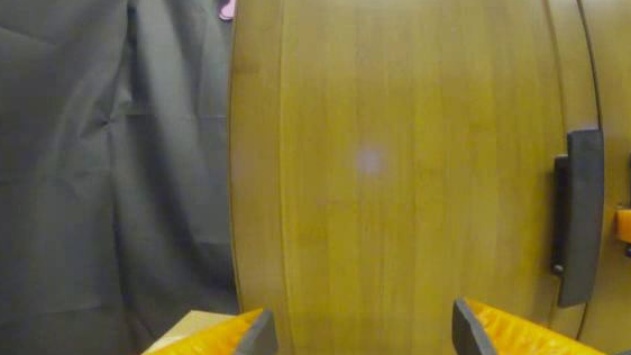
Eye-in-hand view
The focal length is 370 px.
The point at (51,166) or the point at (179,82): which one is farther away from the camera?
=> point at (179,82)
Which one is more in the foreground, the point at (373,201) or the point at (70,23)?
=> point at (373,201)
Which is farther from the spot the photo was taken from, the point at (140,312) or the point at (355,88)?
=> point at (140,312)
